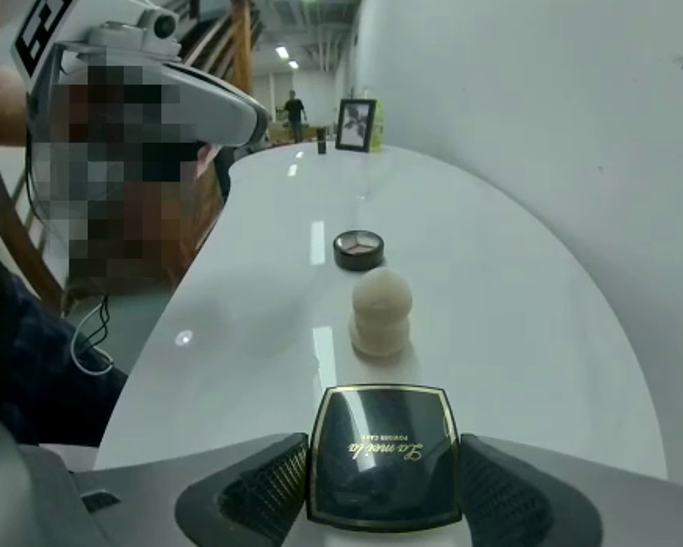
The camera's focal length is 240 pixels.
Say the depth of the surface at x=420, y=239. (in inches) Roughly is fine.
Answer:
Looks like 11 inches.
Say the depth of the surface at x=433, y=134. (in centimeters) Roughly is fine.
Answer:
Around 81 centimeters.
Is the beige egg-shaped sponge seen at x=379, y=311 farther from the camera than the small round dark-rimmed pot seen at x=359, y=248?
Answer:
No.
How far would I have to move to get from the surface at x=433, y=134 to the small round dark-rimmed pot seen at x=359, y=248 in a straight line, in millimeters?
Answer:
They're about 820 millimeters apart.
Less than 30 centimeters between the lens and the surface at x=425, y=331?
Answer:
Yes.
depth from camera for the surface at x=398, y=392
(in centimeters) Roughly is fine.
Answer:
Estimated at 9 centimeters.
